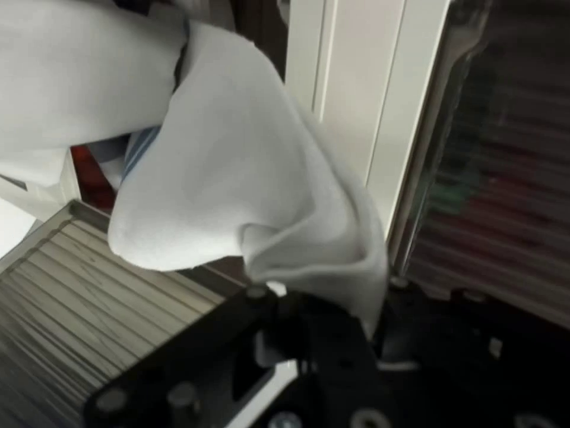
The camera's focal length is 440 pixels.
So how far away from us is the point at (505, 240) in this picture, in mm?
That's 259mm.
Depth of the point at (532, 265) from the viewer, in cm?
Depth: 26.2cm.
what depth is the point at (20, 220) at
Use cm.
The depth is 68.8cm.
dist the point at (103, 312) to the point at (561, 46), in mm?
Somewhere around 310mm.
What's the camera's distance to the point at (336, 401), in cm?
It's roughly 7.8cm from the lens.
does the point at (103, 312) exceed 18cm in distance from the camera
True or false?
True.
